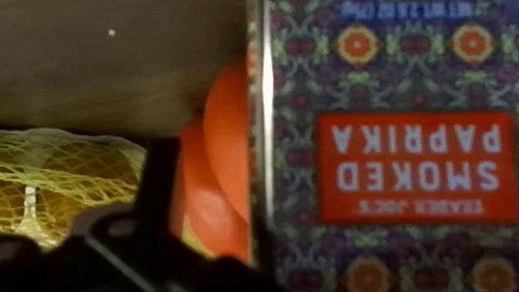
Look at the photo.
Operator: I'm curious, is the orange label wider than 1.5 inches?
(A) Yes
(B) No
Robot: (B) No
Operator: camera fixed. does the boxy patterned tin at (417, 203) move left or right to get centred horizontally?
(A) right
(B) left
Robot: (B) left
